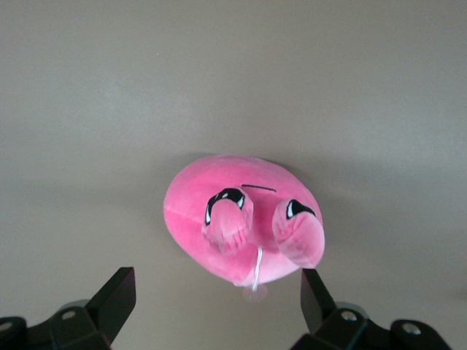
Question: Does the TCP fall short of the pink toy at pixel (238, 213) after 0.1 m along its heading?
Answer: no

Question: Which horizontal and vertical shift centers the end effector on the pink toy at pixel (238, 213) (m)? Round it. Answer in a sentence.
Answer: Adjust 0.01 m to the right and 0.03 m up.

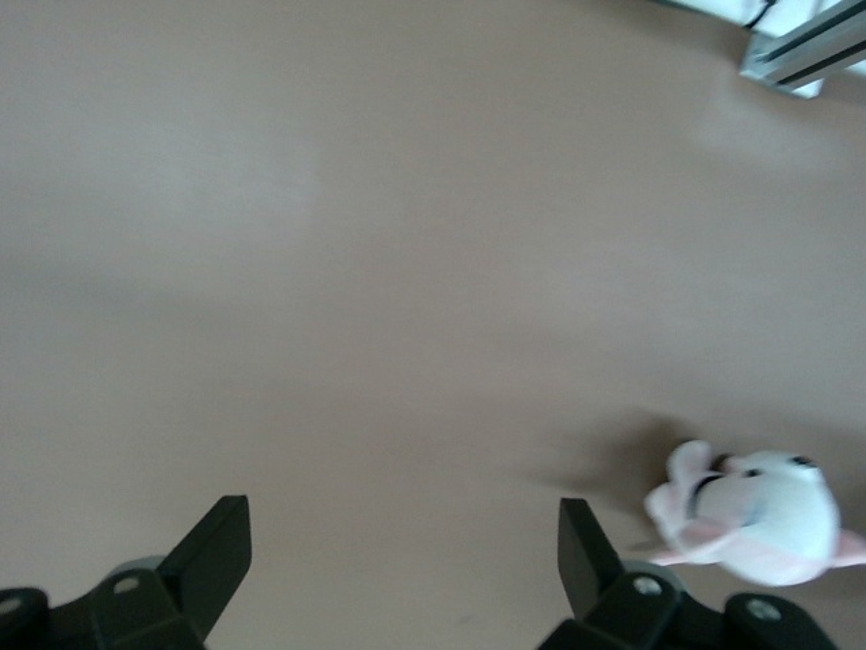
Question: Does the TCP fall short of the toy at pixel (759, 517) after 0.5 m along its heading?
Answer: no

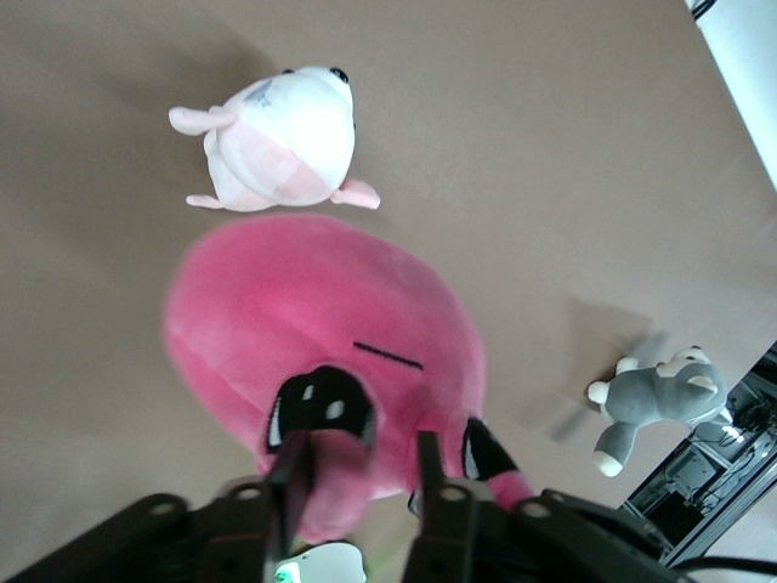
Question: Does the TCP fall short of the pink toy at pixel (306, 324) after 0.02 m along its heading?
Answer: yes

